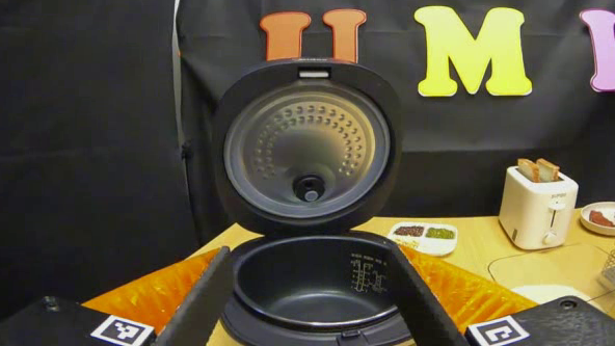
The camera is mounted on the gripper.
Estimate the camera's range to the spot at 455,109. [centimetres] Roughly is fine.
About 86 cm from the camera.

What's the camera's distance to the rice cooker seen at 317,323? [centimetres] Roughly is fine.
That's 27 cm.

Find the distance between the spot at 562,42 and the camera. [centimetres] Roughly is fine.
It's 71 cm away.

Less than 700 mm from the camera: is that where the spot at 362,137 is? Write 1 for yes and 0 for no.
1

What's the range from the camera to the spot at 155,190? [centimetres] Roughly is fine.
Depth: 97 cm.

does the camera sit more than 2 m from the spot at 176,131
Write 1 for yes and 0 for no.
0

